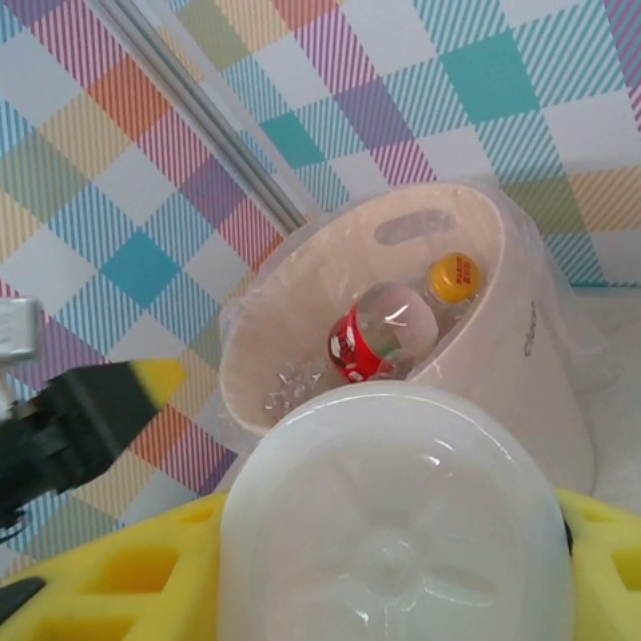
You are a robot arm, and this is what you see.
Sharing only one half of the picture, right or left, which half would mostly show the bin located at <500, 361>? right
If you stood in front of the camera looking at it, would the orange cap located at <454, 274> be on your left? yes
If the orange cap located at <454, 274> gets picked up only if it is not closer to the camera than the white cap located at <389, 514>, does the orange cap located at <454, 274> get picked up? yes
